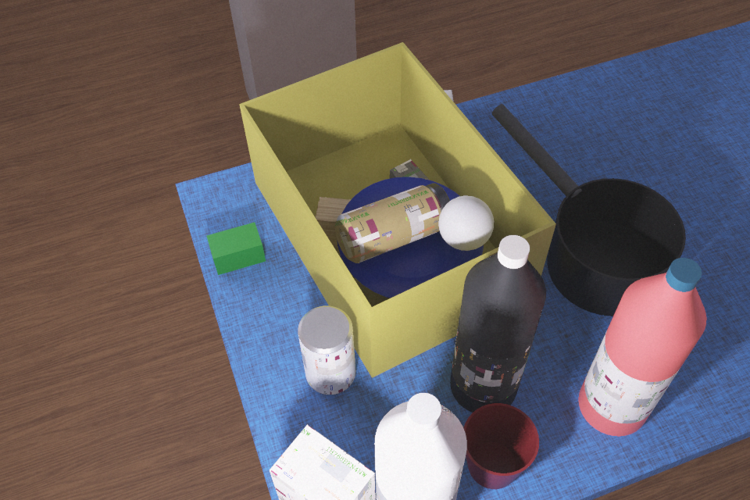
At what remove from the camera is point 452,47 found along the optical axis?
279.2cm

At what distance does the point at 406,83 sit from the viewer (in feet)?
4.05

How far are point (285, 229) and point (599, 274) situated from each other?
1.476 ft

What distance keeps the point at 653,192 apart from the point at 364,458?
534mm

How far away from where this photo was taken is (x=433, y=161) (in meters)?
1.26

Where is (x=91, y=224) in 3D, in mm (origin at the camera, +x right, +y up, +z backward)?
(-827, 74, -2374)

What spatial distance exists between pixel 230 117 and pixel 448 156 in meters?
1.55

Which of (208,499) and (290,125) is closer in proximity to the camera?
(290,125)

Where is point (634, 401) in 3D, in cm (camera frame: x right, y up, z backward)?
(29.9, -17.5, -94.0)

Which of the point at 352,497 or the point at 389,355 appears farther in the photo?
the point at 389,355

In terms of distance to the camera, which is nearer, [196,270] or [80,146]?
[196,270]

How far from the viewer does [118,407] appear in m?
2.04

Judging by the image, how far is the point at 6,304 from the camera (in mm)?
2222

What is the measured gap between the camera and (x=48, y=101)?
8.744ft

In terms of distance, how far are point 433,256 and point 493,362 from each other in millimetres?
232

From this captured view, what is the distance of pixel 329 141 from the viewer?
1.27 metres

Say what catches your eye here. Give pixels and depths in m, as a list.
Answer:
- cup [499, 444]: 1.015 m
- ball [466, 223]: 1.028 m

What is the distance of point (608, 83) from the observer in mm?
1382
